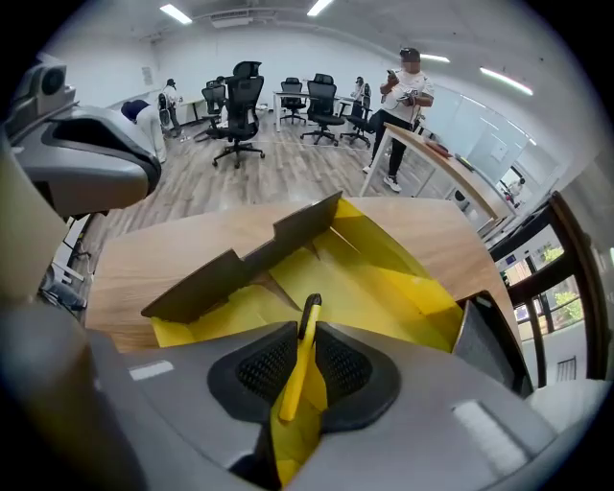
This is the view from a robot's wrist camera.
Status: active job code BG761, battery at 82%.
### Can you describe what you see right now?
A gripper is at a wooden table with a yellow, dark-edged folded object on it, in a bright office with black chairs, several people and a wood-look floor.

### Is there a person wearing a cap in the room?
Yes, there is.

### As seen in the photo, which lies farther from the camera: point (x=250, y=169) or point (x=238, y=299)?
point (x=250, y=169)

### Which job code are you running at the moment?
The active job code is BG761.

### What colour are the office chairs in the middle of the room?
Black.

